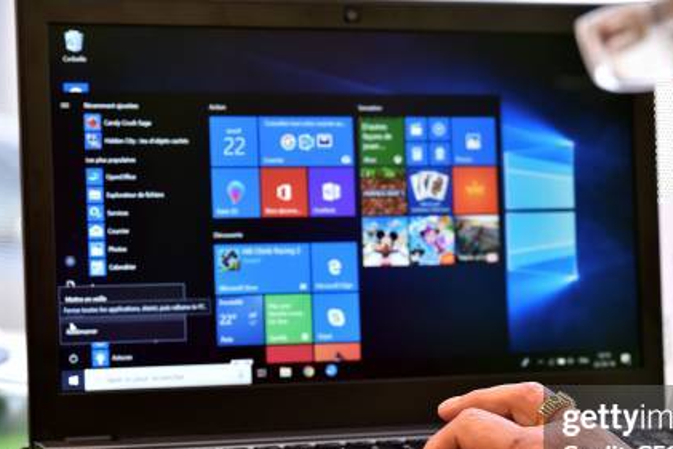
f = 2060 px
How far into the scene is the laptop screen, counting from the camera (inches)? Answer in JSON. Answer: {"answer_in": 46.0}
